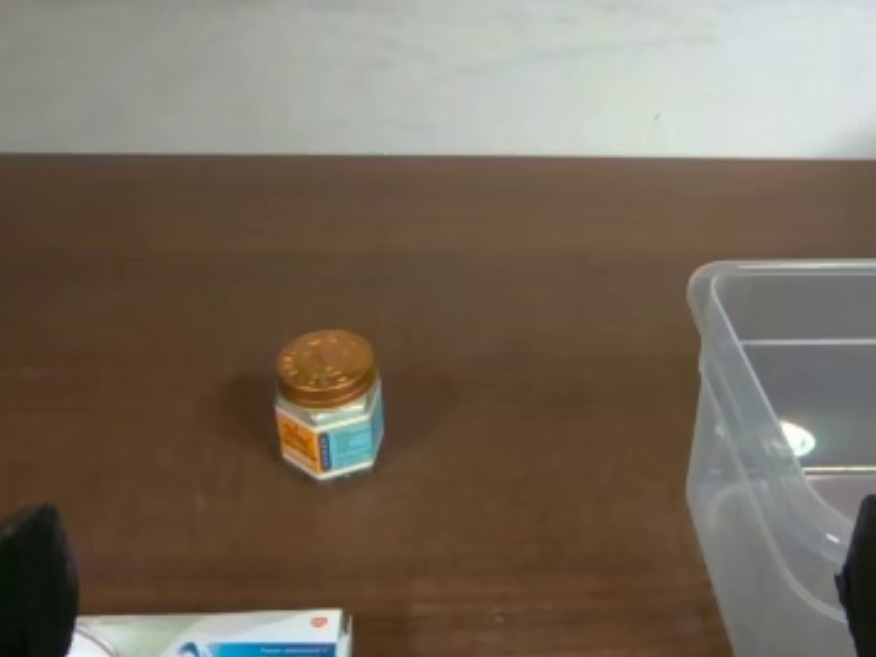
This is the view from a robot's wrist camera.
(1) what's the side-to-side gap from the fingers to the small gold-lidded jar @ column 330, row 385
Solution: Probably 5.5 cm left.
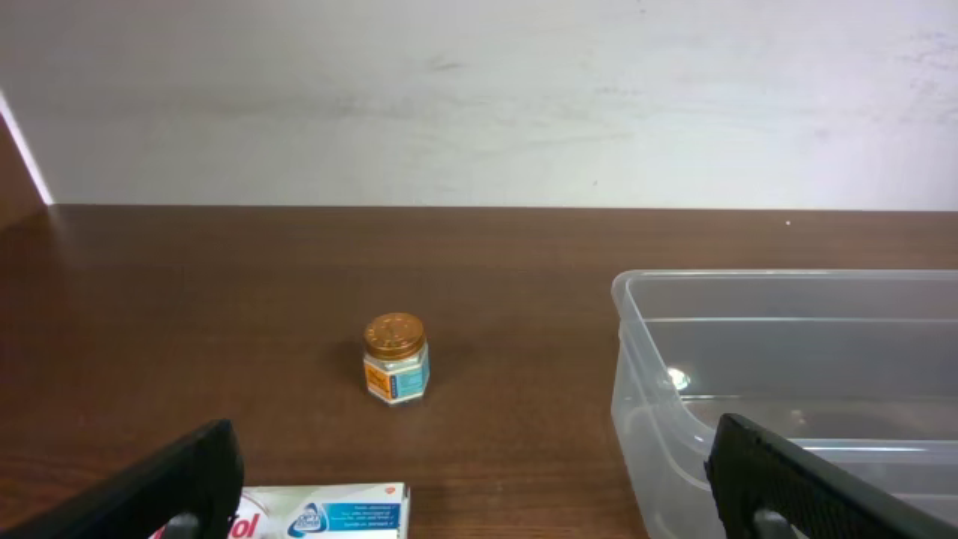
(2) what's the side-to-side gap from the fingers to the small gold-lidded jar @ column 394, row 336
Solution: Probably 5.8 cm left.
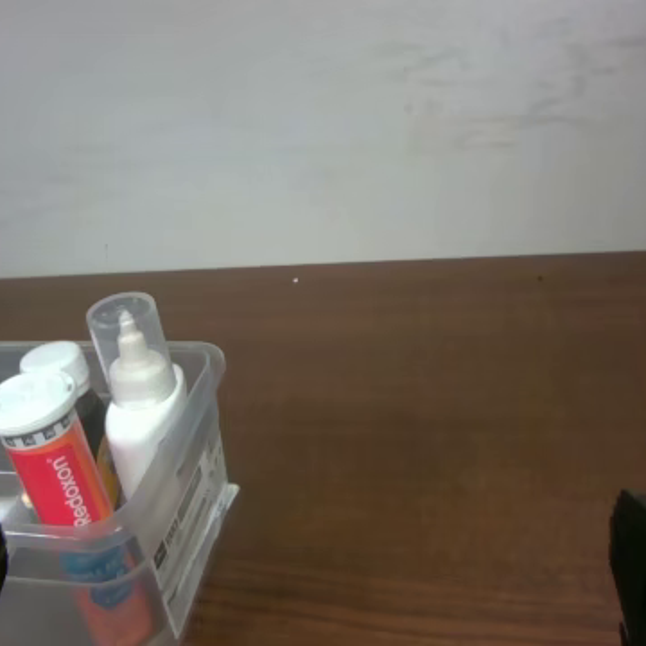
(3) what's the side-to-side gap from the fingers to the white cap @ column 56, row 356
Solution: Probably 11.1 cm left.
